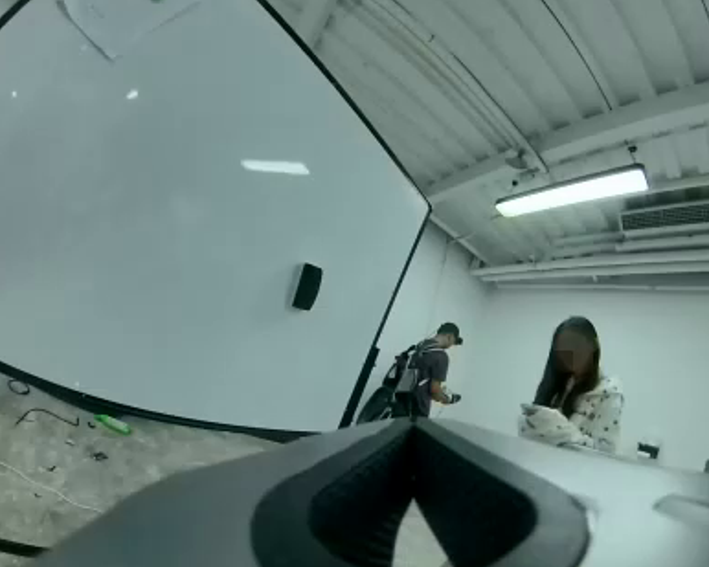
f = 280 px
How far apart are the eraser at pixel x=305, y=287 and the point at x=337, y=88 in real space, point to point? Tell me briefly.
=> Just about 0.470 m.
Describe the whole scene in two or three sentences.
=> A large whiteboard with a dark frame and a black object on its surface fills the left of a white-walled room. On the right, a person with long dark hair in a light patterned top looks down at something in their hands, while a person in a cap wearing a backpack stands farther back. A long light fixture hangs from the ribbed ceiling, and a few cables and a green item lie on the floor at the lower left.
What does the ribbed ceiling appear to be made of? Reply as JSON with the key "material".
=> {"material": "metal"}
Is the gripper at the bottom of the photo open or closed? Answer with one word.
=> Closed
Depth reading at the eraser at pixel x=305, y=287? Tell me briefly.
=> 0.627 m, roughly.
